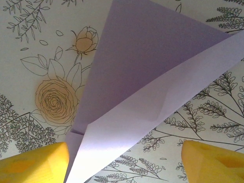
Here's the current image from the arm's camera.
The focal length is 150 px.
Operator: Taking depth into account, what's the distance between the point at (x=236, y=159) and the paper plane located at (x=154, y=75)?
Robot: 62 mm
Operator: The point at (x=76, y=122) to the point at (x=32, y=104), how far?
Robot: 44 mm
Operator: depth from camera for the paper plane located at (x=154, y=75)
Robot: 102 mm
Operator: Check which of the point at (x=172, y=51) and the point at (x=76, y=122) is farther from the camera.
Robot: the point at (x=76, y=122)
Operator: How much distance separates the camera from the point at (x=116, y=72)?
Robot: 108 mm
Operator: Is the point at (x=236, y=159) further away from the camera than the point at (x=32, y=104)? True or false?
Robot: false
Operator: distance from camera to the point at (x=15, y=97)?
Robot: 134 mm
